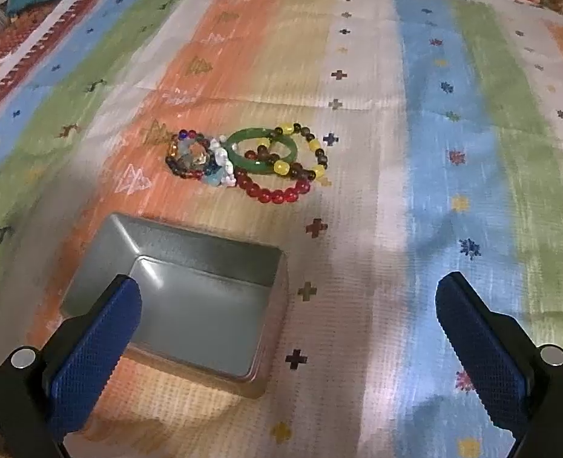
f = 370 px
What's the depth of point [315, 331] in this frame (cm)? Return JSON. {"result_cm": 27.1}
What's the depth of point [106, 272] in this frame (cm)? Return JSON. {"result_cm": 26.5}
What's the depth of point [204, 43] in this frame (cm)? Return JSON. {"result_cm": 48.3}
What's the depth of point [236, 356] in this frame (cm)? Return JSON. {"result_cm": 26.3}
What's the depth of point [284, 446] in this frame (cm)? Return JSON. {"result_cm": 22.0}
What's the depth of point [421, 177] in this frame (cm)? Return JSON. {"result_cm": 34.7}
